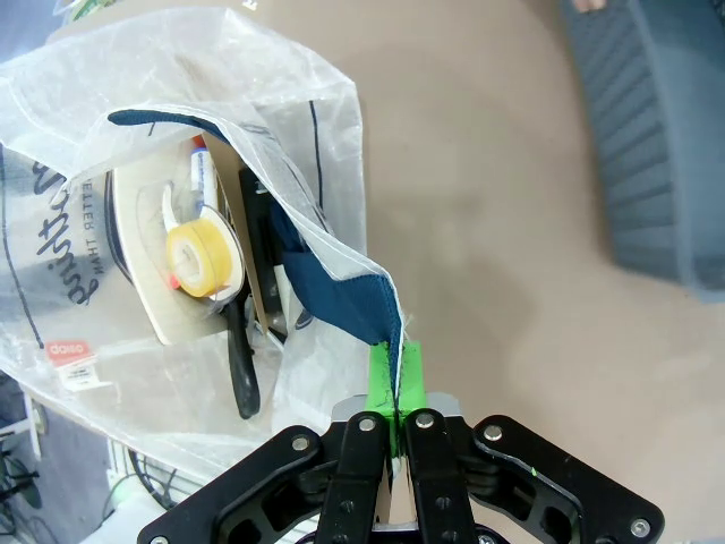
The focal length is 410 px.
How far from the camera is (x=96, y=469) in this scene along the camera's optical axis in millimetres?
1745

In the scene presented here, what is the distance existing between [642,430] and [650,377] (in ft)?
0.182

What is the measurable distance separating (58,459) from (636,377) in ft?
9.157

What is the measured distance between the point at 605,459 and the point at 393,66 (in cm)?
43.9

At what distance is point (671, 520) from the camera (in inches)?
12.43

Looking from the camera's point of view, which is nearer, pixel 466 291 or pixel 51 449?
pixel 466 291

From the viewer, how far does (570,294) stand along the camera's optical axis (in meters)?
0.333

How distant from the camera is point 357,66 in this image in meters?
0.361

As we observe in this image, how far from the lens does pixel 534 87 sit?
329mm

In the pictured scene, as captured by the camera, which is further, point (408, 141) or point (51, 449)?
point (51, 449)

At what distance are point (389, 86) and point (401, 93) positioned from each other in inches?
0.56

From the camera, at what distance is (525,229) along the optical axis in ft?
1.110

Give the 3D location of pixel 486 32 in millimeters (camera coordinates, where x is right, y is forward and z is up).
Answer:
(119, 334, 239)

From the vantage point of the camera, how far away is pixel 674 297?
31.1cm

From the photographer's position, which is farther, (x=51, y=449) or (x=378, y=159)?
(x=51, y=449)

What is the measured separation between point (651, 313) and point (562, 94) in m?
0.221

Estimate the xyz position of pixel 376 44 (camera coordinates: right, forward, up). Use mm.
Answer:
(13, 356, 230)

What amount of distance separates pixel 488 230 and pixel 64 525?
3.188 m

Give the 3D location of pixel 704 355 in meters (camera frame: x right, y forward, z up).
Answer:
(0.344, 0.306, -0.077)

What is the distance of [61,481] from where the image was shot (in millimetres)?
1837

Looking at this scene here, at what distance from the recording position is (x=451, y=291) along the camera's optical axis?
354 millimetres
